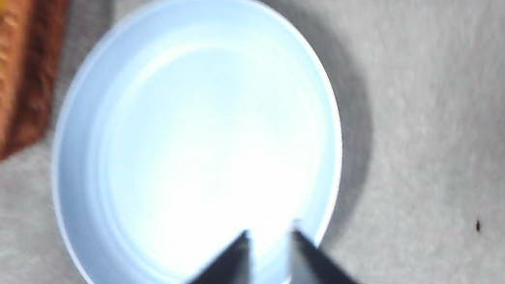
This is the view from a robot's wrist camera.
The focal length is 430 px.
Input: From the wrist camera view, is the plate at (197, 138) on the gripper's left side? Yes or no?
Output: Yes
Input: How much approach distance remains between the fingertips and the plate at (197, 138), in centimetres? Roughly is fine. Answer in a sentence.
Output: Counting only the direction the gripper points, the plate at (197, 138) is ahead of the jaw tips by 16 centimetres.
